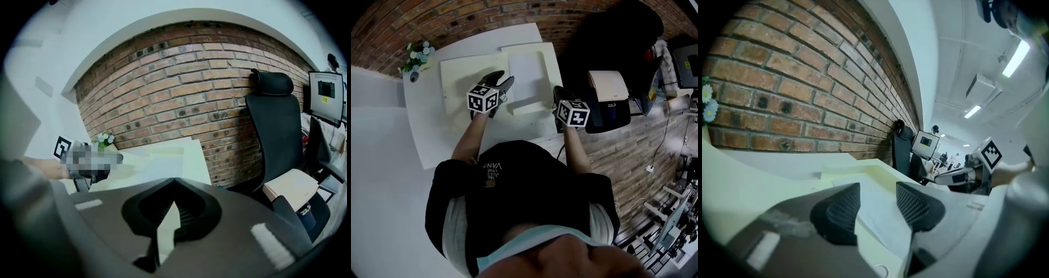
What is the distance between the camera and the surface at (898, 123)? About 81.5 cm.
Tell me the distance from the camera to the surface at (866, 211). Somewhere near 16.1 cm.
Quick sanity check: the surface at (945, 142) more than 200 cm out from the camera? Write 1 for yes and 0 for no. 1
